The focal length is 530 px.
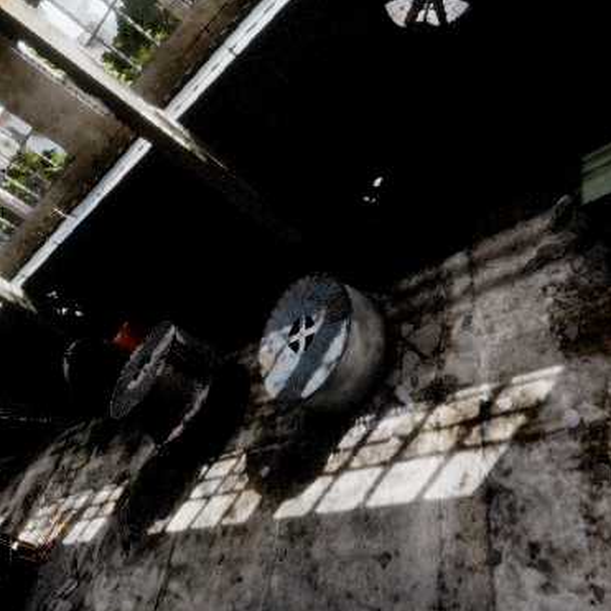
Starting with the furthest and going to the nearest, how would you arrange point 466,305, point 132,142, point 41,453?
point 41,453
point 132,142
point 466,305

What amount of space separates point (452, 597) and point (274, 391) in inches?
141

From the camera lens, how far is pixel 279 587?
7590 millimetres

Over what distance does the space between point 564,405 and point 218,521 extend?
6.02 metres

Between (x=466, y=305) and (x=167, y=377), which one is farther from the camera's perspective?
(x=167, y=377)

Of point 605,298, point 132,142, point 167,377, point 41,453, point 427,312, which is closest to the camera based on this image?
point 605,298

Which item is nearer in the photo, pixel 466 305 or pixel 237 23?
pixel 466 305

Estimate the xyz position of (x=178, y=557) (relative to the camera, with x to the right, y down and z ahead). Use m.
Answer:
(-2.20, 4.22, 9.69)

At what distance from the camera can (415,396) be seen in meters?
7.39

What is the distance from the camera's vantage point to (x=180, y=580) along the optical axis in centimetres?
932

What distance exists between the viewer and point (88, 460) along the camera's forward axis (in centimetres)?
1546

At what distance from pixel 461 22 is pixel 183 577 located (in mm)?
11045

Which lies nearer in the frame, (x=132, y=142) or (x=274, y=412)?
(x=274, y=412)

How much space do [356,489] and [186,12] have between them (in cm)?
959

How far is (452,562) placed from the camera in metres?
5.93

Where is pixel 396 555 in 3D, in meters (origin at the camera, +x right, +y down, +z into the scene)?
(1.01, 2.76, 6.46)

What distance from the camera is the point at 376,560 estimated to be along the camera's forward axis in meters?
6.63

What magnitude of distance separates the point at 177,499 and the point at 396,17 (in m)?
10.4

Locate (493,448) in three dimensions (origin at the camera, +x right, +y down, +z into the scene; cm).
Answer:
(206, 152, 617)

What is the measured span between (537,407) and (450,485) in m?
1.31

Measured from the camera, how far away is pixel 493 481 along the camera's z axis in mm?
5991

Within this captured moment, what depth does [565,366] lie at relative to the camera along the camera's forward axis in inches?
235

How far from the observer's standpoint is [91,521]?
13.2 meters
